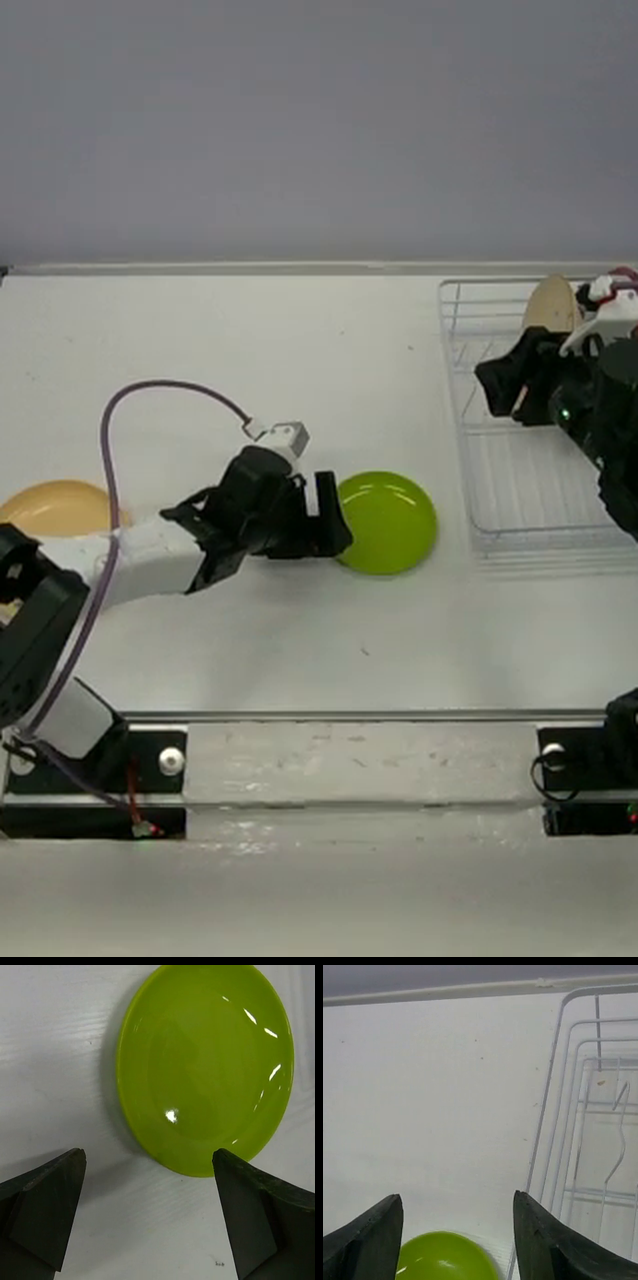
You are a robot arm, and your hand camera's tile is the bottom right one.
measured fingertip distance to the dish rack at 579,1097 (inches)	14
